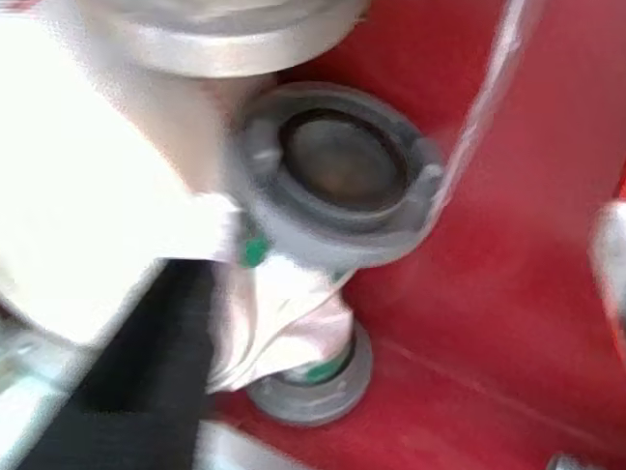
- Estimate the distance from the camera to the white hose seen at 42,158. [centimetres] Tell me briefly.
- 30 cm.
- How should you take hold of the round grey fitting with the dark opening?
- I should grip it firmly by its solid outer rim and avoid pulling on the soft material near it.
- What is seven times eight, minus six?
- Seven times eight is 56, and taking away six leaves 50.
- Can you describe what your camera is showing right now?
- I see a slightly blurry close-up of grey ring-shaped fittings and some pale, crumpled material with green bands, against a deep red surface. A black shape cuts in at the lower left, and the left side is very bright and washed out.
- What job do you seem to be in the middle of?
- Possibly handling or storing hose fittings.
